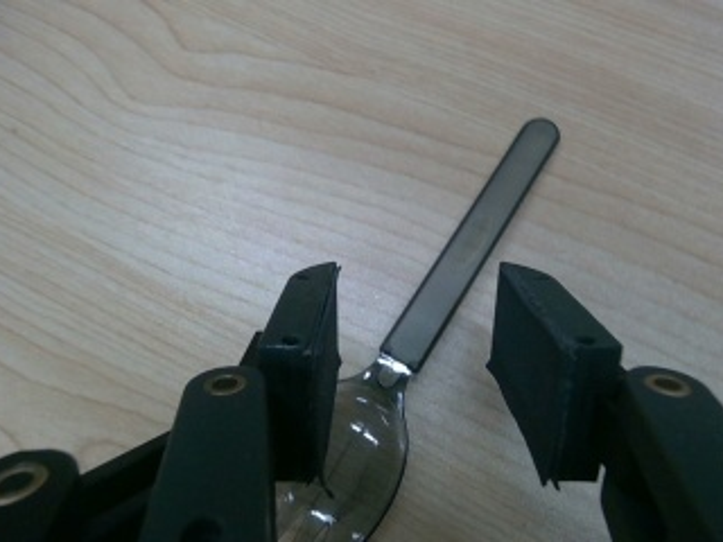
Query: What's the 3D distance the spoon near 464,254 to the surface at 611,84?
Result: 74 millimetres
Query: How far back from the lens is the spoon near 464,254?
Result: 127 millimetres
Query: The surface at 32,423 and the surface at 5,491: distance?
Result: 90 millimetres
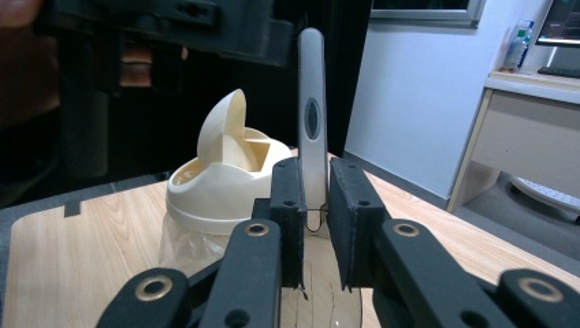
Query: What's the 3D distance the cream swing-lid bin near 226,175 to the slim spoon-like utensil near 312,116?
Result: 153 millimetres
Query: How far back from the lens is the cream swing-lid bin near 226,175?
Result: 248 millimetres
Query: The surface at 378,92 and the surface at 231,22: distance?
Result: 1725 millimetres
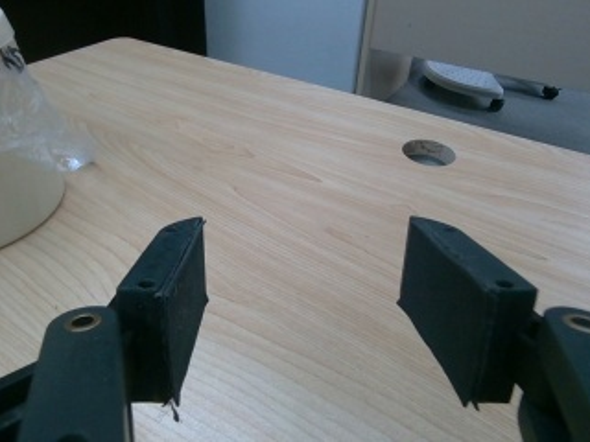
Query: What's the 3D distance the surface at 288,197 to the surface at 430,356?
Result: 161 millimetres
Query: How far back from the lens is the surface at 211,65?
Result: 557 millimetres
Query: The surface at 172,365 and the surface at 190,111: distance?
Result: 413 millimetres
